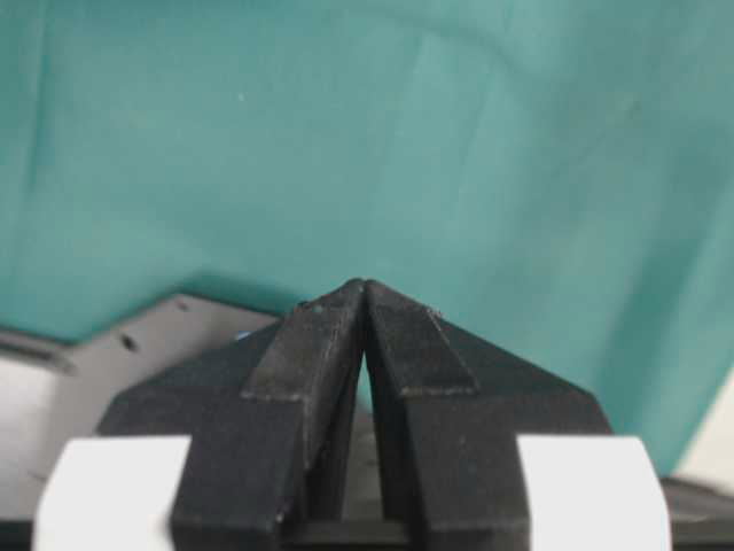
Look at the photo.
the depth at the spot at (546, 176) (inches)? The camera is 17.6 in from the spot at (546, 176).
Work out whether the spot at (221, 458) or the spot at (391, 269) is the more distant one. The spot at (391, 269) is farther.
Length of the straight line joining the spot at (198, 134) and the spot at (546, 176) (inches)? ~8.2 in
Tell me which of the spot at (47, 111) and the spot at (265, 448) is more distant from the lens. That would be the spot at (47, 111).
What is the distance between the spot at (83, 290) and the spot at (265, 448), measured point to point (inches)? roughly 15.2 in
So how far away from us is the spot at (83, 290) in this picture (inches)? 17.5 in, roughly.
